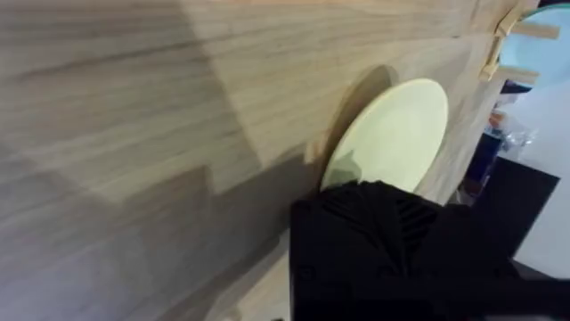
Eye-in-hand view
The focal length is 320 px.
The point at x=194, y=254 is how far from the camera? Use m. ~0.124 metres
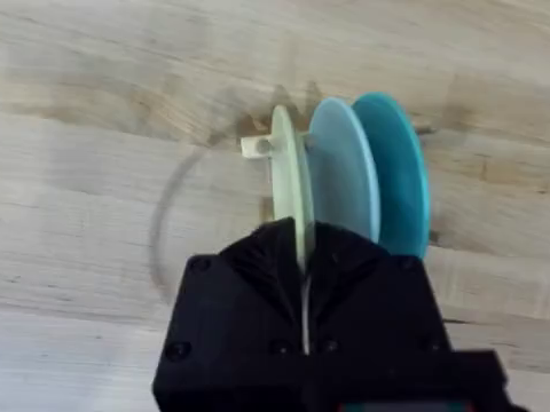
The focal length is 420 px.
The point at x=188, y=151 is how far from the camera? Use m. ~0.300 metres
